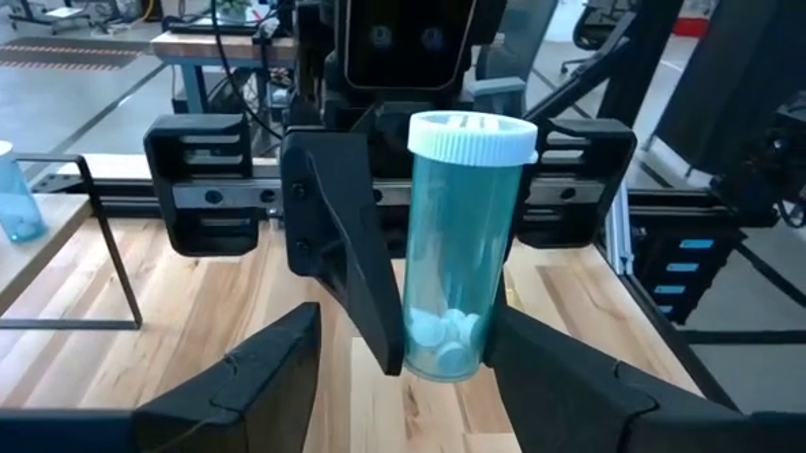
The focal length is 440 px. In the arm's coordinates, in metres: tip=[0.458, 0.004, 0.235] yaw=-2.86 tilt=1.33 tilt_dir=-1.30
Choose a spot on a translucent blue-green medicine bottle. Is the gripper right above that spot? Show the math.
Translucent blue-green medicine bottle: pixel (471, 147)
Spot straight below the gripper: (414, 325)
Gap right in the picture ≈ 0.008 m
Gap up in the picture ≈ 0.003 m
Picture right, in the arm's axes = (cos(yaw), sin(yaw)) = (cos(-2.86), sin(-2.86)) = (-0.961, -0.278)
Picture up, in the arm's axes = (-sin(yaw), cos(yaw)) = (0.278, -0.961)
Move = gap right × picture right + gap up × picture up = 0.008 × (-0.961, -0.278) + 0.003 × (0.278, -0.961) = (-0.007, -0.005) m
Goal = tip + move = (0.458, 0.004) + (-0.007, -0.005) = (0.451, -0.001) m
Distance to move = √((-0.007)² + (-0.005)²) = 0.009 m
Lined up (within 0.02 m)? 0.009 < 0.02, so yes
